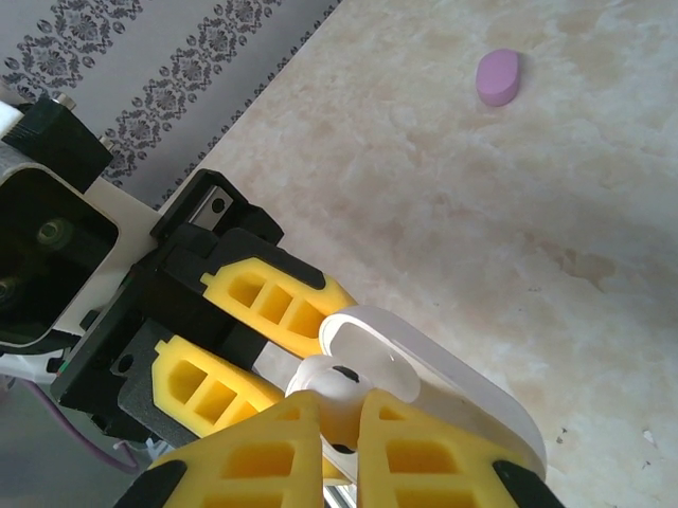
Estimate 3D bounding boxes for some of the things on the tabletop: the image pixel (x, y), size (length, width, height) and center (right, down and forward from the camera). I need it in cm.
purple oval eraser: [498, 75], [5.4, 3.9, 2.6], [16.8, -18.2, 43.7] cm

